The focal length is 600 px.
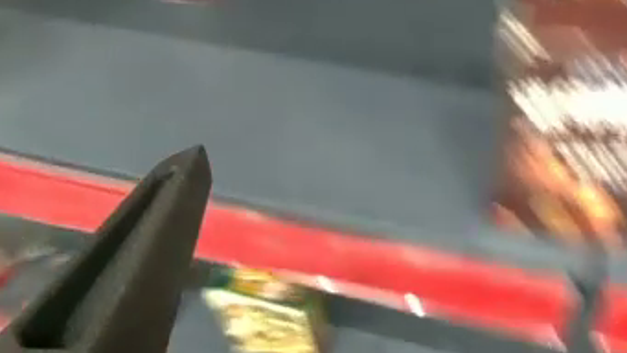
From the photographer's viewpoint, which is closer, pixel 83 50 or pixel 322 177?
pixel 322 177

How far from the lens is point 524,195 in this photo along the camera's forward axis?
1.102 ft

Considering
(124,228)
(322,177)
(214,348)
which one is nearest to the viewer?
(124,228)

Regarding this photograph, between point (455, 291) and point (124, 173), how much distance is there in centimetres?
22.6

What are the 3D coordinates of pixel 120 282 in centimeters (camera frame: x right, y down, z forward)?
(-2.7, 1.5, 9.1)

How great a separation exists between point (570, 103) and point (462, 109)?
0.483 ft

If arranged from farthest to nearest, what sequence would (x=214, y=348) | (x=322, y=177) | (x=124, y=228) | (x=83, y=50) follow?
1. (x=214, y=348)
2. (x=83, y=50)
3. (x=322, y=177)
4. (x=124, y=228)

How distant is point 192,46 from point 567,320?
336 mm

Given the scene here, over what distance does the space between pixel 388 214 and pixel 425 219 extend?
0.023 meters

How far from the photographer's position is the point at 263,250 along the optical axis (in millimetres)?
401

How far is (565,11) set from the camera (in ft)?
0.851

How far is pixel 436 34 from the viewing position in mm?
464

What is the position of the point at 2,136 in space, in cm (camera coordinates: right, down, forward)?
(-20.6, -2.7, 44.8)

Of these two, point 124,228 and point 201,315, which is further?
point 201,315

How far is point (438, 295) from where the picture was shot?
37.4 centimetres

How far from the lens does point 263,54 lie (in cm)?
47.1

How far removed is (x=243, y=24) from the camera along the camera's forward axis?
0.493 meters

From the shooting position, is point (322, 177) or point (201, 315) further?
point (201, 315)

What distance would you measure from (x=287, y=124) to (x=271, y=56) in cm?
7.0

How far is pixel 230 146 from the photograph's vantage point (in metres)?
0.422

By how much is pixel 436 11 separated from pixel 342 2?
0.076 m

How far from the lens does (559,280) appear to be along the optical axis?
0.345m

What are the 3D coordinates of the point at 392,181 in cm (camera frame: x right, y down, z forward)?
(5.2, 0.3, 38.9)
